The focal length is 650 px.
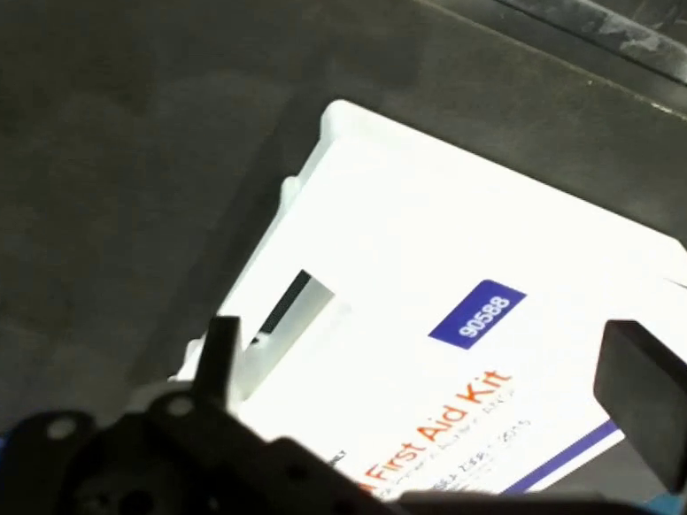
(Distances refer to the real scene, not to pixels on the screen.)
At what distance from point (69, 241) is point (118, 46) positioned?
10.9 centimetres

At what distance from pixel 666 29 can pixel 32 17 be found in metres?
0.279

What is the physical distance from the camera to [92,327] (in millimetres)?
356

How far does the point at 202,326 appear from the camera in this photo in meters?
0.364

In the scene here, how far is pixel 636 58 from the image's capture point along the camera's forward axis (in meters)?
0.318

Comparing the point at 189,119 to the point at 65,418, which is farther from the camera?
the point at 189,119

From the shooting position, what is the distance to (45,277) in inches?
12.85

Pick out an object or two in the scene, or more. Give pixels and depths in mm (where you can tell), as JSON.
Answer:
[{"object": "dark counter", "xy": [46, 155], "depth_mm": 277}, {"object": "white box", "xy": [416, 253]}]

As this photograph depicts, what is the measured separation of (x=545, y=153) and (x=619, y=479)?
0.355 meters

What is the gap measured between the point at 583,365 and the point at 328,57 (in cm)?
19.4

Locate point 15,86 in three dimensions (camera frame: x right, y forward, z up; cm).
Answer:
(-13.1, 25.4, 6.9)

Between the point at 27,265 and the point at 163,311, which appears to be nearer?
the point at 27,265

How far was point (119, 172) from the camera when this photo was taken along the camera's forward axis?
0.287m

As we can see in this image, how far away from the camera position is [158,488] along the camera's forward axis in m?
0.109

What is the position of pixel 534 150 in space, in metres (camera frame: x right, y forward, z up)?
(0.085, 0.298, 0.048)

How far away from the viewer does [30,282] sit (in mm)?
329

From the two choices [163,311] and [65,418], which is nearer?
[65,418]

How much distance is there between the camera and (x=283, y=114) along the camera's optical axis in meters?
0.274
